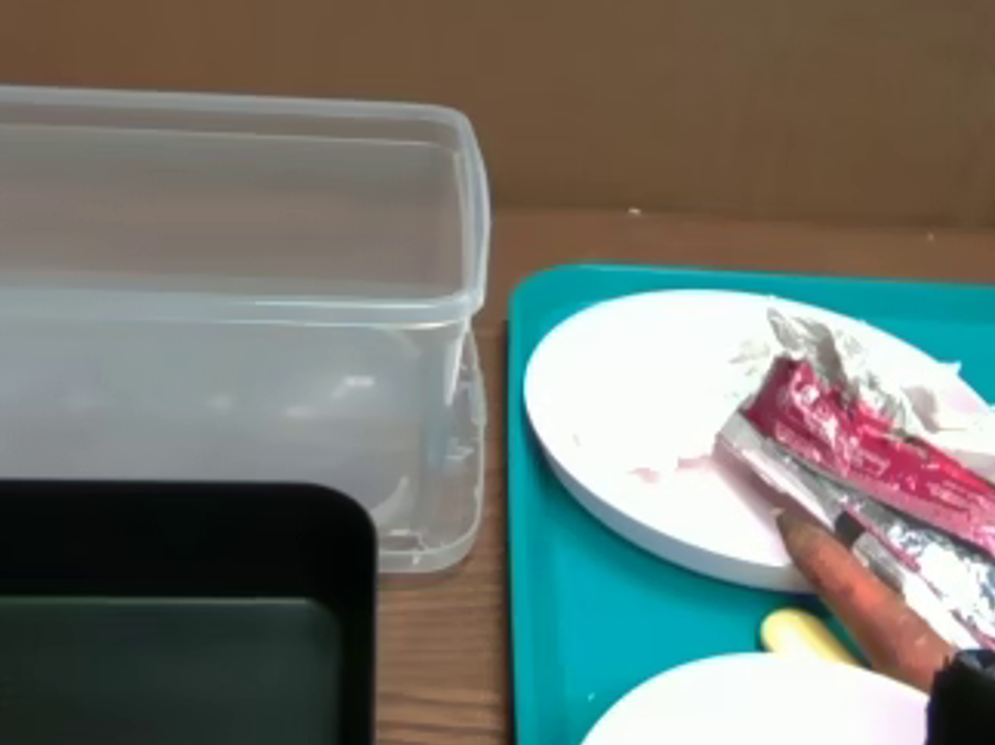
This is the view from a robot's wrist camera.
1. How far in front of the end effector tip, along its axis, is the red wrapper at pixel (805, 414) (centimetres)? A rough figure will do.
23cm
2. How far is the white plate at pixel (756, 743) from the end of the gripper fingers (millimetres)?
177mm
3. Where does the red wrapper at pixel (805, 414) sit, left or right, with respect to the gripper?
Right
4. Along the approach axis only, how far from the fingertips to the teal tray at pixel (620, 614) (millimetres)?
178mm
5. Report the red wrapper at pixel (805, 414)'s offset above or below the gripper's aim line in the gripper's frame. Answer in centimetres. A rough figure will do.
11cm down
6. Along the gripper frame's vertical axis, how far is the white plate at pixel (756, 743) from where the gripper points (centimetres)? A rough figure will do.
12cm down
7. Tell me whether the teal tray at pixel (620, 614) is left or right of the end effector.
Right
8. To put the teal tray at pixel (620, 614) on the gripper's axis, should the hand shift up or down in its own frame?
Down
